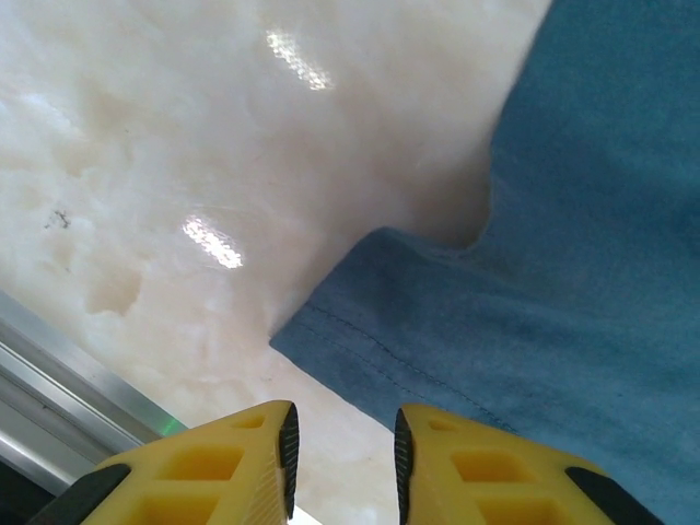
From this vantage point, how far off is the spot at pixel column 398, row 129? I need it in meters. 0.106
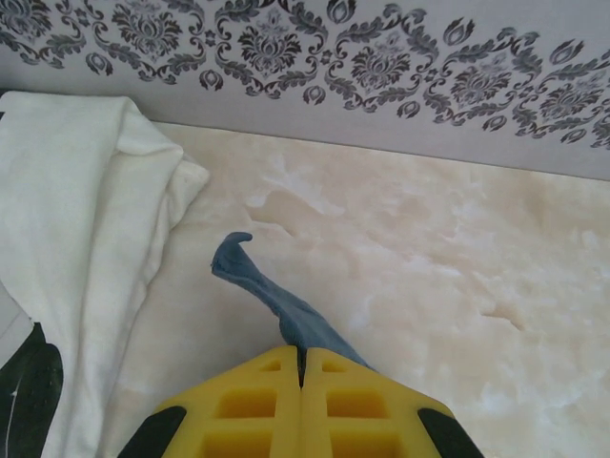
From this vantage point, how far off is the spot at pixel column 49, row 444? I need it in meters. 0.155
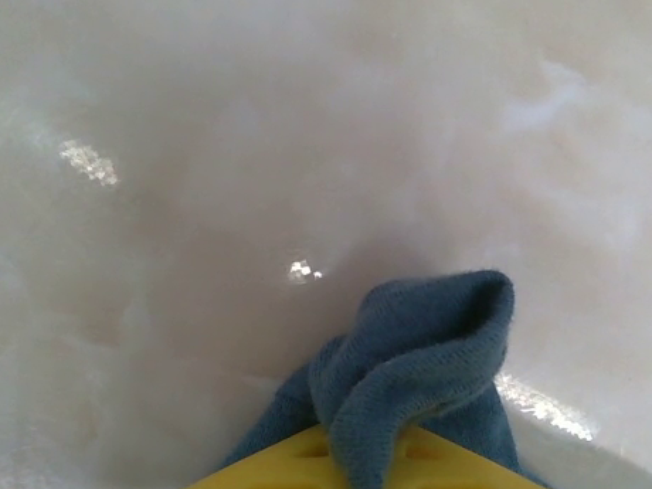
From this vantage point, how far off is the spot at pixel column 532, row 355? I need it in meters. 0.103
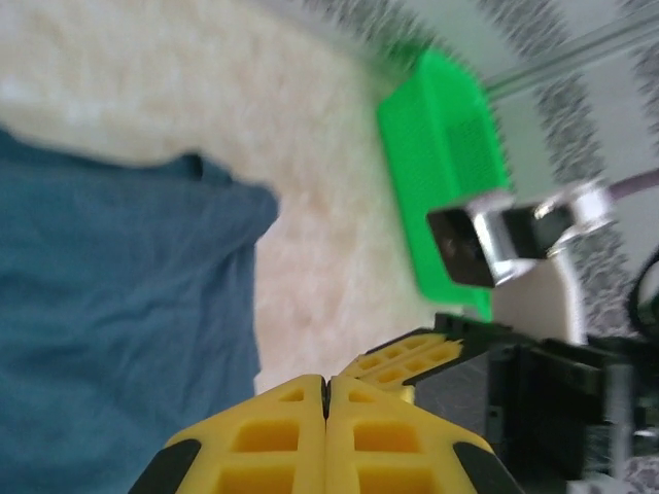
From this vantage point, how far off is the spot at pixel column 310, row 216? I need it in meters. 0.435
